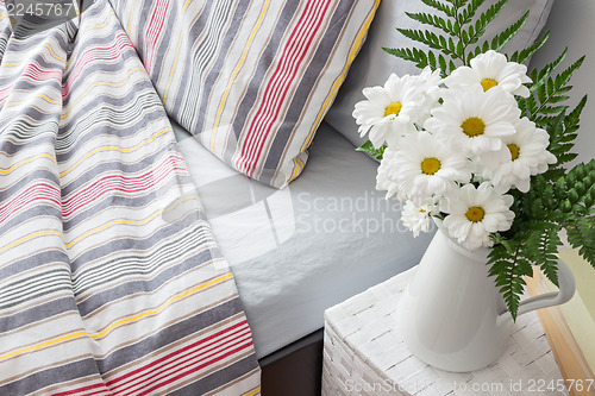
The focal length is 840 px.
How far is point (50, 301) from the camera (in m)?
1.184
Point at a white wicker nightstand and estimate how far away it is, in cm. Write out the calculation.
Pixel: (404, 374)
Opposite edges: (325, 340), (561, 376)
Apparent size = √((561 − 325)² + (376 − 340)²) = 239 px
Real size ≈ 32.7 cm
Distance = focal length × real size / apparent size = 840 × 32.7 / 239 = 114.9 cm
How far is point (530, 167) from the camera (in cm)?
89.0
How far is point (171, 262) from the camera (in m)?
1.255
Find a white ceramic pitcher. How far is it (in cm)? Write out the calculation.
Pixel: (463, 307)
Opposite edges: (399, 320), (575, 287)
Apparent size = √((575 − 399)² + (320 − 287)²) = 179 px
Real size ≈ 22.7 cm
Distance = focal length × real size / apparent size = 840 × 22.7 / 179 = 106.5 cm
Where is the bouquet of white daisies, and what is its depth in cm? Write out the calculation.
Pixel: (456, 146)
Opposite edges: (408, 75), (508, 227)
Apparent size = √((508 − 408)² + (227 − 75)²) = 182 px
Real size ≈ 19.8 cm
Distance = focal length × real size / apparent size = 840 × 19.8 / 182 = 91.4 cm
